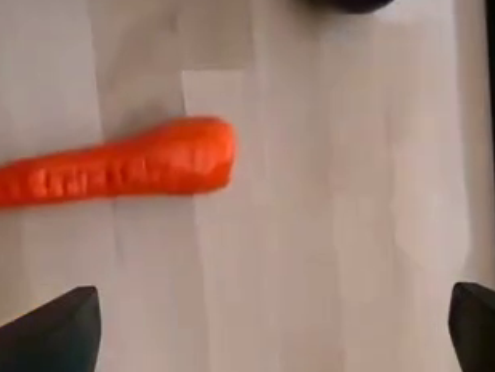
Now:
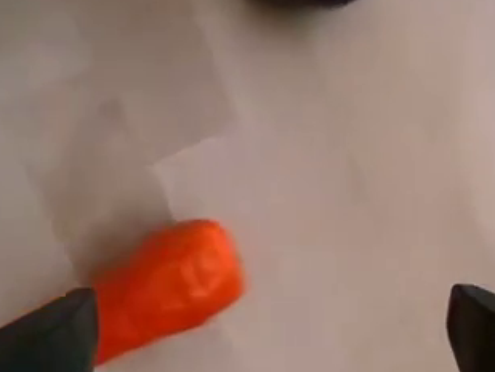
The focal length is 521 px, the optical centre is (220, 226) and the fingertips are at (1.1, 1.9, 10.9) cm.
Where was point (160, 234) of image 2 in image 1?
[181, 121]
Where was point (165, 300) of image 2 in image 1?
[175, 164]
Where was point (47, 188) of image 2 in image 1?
[101, 64]
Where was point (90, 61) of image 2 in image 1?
out of view
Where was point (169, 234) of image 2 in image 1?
[188, 121]
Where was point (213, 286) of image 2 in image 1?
[211, 168]
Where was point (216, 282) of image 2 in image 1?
[213, 166]
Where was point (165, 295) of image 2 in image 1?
[176, 161]
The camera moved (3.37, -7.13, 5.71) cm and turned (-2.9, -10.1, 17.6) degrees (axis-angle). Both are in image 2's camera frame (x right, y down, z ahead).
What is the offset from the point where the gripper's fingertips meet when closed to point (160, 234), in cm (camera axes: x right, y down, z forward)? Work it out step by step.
Same point in image 1: (181, 121)
Lens distortion: small
Without the rotation = (181, 121) rotated by (2.9, 10.1, -17.6) degrees = (237, 97)
Parallax in y = 97 − 234 = -137 px
Pixels from centre = 97 − 226 = -129 px
Depth = (focal length × move down − pixels from centre × move ahead) / parallax = (521 × (-7.13) − (-129) × 5.71) / (-137) = (-3714.73 − (-736.59)) / (-137) = -2978.14 / (-137) = 21.7 cm
Right of the camera = (x − centre x) × depth / focal length = (160 − 220) × 21.7 / 521 = -2.5 cm
Down from the camera = (y − centre y) × depth / focal length = (234 − 226) × 21.7 / 521 = 0.3 cm
Offset = (right, down, depth) − fingertips = (-2.5, 0.3, 21.7) − (1.1, 1.9, 10.9) = (-3.6, -1.6, 10.8) cm
Would closing now pinch that exact spot? no
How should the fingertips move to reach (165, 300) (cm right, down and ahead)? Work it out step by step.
Same point in image 1: (175, 164)
Lens distortion: small
Without the rotation = (175, 164) rotated by (2.9, 10.1, -17.6) degrees = (245, 140)
Parallax in y = 140 − 300 = -160 px
Pixels from centre = 140 − 226 = -86 px
Depth = (focal length × move down − pixels from centre × move ahead) / parallax = (521 × (-7.13) − (-86) × 5.71) / (-160) = (-3714.73 − (-491.06)) / (-160) = -3223.67 / (-160) = 20.1 cm
Right of the camera = (x − centre x) × depth / focal length = (165 − 220) × 20.1 / 521 = -2.1 cm
Down from the camera = (y − centre y) × depth / focal length = (300 − 226) × 20.1 / 521 = 2.9 cm
Offset = (right, down, depth) − fingertips = (-2.1, 2.9, 20.1) − (1.1, 1.9, 10.9) = (-3.2, 1.0, 9.2) cm
Would closing now pinch that exact spot? no
